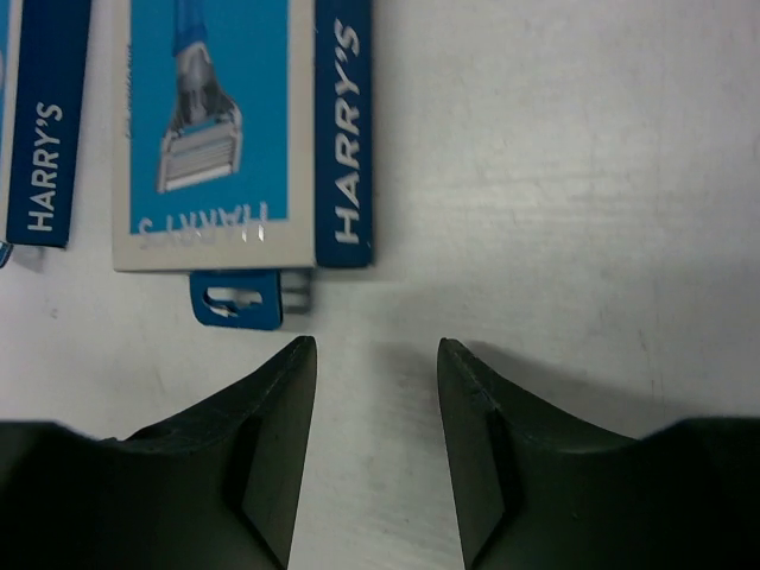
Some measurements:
Robot, is the blue pack near (43,32) under 20 cm from your finger tips?
A: Yes B: No
-> B
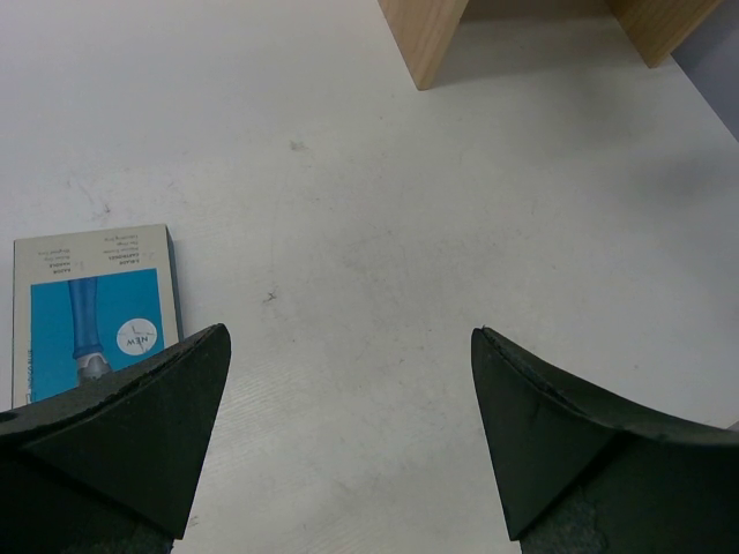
Robot, is the round white badge near (136,334) under 50 cm from your finger tips?
A: No B: Yes
-> B
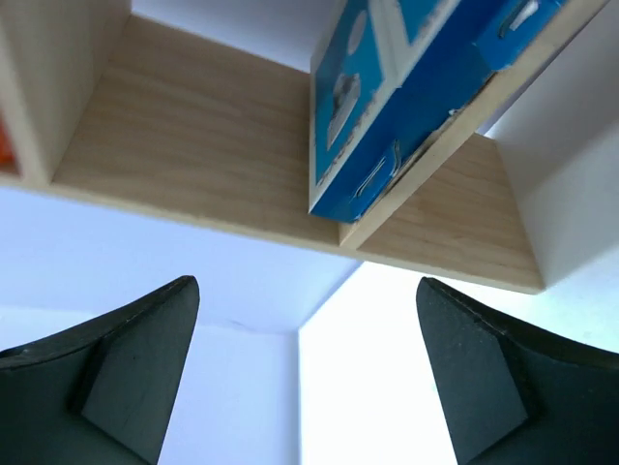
Robot, is the blue pack near (398,65) under 20 cm from your finger tips?
A: No B: Yes
-> B
